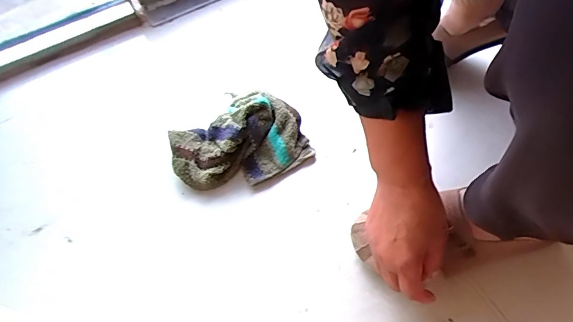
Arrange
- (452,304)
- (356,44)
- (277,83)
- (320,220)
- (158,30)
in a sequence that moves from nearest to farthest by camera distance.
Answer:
1. (356,44)
2. (452,304)
3. (320,220)
4. (158,30)
5. (277,83)

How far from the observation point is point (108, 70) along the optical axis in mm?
776

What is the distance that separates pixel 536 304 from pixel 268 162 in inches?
14.20

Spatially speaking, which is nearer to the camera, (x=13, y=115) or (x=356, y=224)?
(x=356, y=224)

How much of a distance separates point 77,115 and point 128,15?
22.4cm

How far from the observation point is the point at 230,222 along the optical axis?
21.04 inches

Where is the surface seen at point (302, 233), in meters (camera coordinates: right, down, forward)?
(0.020, 0.093, 0.523)

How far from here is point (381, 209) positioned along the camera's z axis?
412mm

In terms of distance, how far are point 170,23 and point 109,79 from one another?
6.65 inches

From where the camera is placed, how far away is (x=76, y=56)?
2.299ft

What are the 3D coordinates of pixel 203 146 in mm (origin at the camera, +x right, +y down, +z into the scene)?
(-115, -20, 569)

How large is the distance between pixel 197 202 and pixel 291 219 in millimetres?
128

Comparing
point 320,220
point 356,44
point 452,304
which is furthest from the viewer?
point 320,220

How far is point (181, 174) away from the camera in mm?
546

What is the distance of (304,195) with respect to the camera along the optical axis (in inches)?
21.54

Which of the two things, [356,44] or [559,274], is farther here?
[559,274]

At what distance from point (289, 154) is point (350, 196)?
0.100 metres

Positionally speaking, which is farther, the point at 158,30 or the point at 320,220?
the point at 158,30

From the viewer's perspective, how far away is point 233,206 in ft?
1.778

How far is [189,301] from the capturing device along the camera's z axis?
488 mm

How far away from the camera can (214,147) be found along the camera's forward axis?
0.549 metres

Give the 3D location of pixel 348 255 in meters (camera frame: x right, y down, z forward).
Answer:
(0.076, 0.115, 0.499)

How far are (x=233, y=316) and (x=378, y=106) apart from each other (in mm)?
295
